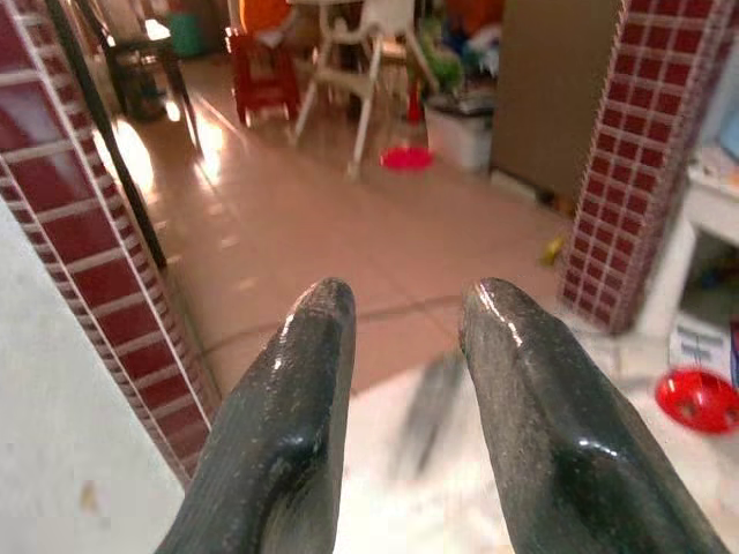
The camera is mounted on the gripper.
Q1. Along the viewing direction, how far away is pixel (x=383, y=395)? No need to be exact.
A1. 42 inches

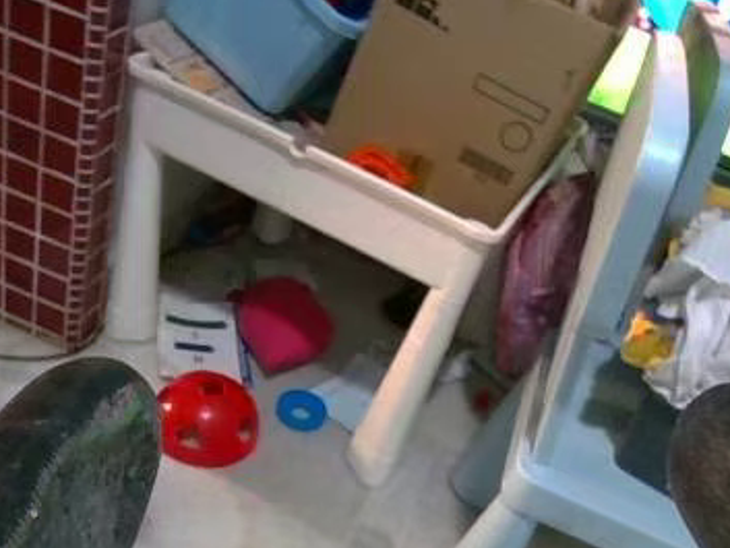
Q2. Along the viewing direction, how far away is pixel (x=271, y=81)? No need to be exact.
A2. 41 inches

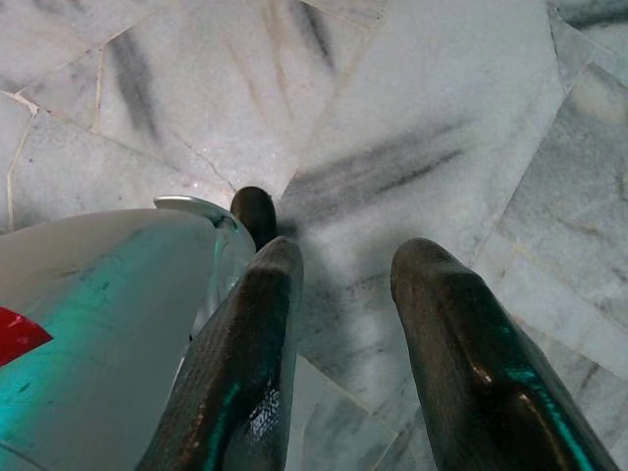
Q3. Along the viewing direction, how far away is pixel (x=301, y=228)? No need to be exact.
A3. 26 inches

